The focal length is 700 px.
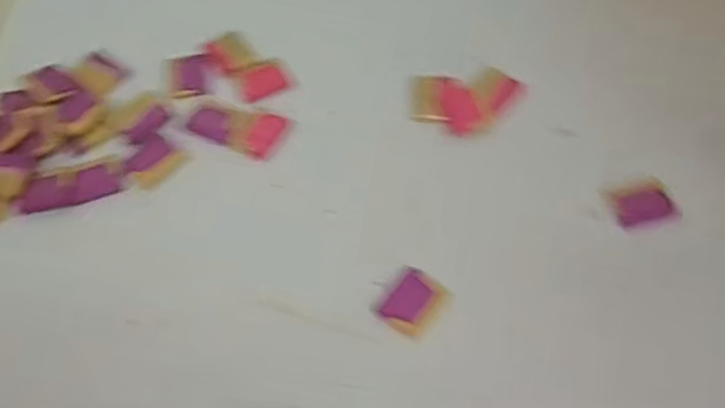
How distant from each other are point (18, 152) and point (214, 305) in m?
0.185

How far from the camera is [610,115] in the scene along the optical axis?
52.0 cm

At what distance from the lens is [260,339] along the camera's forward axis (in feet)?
1.563

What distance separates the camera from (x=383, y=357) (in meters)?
0.427

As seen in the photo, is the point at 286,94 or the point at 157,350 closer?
the point at 157,350

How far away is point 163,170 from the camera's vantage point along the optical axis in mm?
516

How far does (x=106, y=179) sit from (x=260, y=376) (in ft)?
0.596

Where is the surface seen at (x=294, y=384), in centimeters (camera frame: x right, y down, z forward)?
(-4.5, 12.0, 46.6)

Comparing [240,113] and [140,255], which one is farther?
[240,113]

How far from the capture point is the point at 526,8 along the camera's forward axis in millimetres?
588

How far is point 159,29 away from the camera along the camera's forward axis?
0.591 m

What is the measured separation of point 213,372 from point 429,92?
0.253 metres

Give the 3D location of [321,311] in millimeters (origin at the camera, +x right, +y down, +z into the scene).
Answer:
(-29, 74, 489)

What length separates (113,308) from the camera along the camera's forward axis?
46.2 cm

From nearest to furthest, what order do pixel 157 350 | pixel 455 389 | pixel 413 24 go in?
pixel 455 389 < pixel 157 350 < pixel 413 24

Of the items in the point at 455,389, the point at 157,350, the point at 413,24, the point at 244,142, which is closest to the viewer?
the point at 455,389

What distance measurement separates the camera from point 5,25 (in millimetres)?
603

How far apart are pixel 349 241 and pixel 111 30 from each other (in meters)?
0.280

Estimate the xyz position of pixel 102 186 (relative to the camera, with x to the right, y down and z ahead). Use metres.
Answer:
(-0.187, -0.013, 0.507)

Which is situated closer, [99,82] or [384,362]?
[384,362]

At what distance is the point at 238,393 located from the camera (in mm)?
460

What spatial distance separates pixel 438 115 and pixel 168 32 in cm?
24.1

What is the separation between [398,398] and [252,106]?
25.1cm
